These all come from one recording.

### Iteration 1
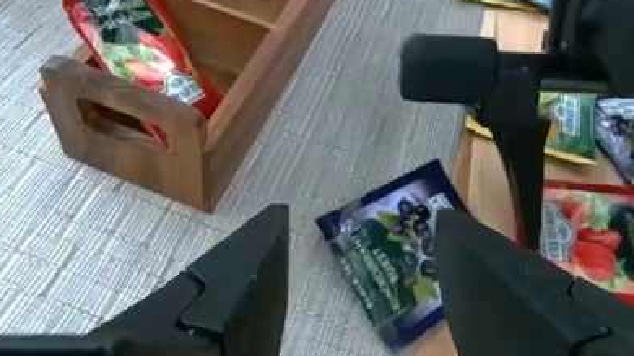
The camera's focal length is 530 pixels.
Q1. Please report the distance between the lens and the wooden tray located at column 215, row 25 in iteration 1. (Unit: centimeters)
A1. 26.6

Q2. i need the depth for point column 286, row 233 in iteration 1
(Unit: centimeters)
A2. 9.5


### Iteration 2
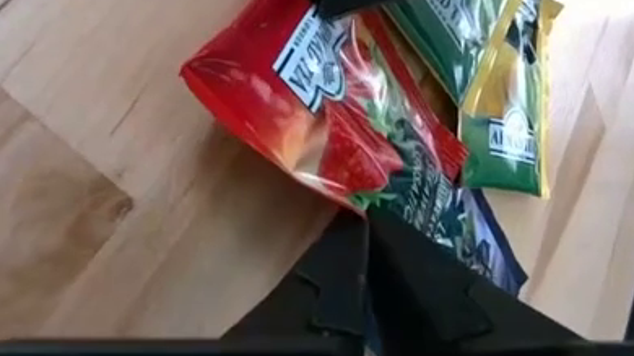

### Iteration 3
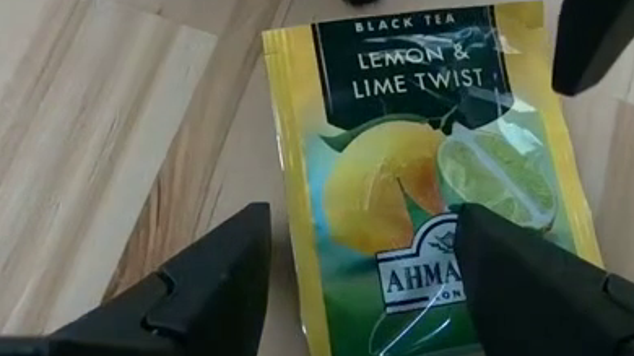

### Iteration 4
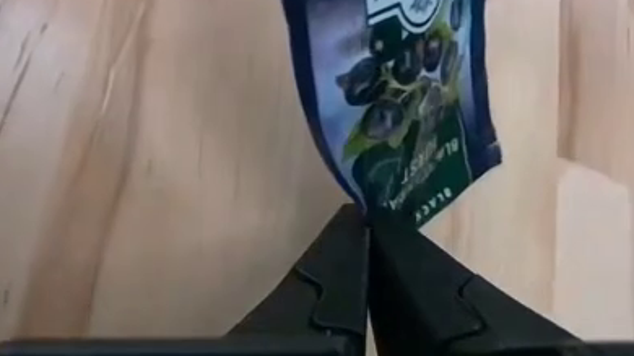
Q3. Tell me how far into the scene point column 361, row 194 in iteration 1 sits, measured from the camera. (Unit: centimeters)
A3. 27.0

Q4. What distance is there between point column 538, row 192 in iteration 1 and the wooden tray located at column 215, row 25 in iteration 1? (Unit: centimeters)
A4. 17.9

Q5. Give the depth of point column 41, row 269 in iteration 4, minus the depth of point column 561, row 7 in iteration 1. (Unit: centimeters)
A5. -13.4

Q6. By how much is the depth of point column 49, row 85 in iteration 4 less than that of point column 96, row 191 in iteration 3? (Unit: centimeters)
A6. 3.8

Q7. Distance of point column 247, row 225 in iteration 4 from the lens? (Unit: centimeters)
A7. 9.8

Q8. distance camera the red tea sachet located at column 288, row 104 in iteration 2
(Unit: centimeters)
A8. 10.4

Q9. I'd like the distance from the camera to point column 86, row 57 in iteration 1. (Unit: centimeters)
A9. 23.1

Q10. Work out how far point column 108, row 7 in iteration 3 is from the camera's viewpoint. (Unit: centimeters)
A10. 12.3

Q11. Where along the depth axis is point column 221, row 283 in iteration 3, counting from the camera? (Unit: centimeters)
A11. 7.4

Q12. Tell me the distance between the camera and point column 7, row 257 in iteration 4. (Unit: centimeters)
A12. 7.7

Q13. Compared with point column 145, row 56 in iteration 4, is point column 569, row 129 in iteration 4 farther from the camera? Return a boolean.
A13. true

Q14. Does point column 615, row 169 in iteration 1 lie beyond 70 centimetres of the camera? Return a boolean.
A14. false

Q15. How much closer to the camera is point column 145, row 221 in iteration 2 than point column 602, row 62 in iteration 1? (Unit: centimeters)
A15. 10.0

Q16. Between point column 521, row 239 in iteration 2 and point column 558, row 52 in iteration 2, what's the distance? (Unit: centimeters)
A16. 7.9

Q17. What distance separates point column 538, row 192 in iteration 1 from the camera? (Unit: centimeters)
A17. 24.7

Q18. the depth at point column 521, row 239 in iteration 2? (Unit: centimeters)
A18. 19.6

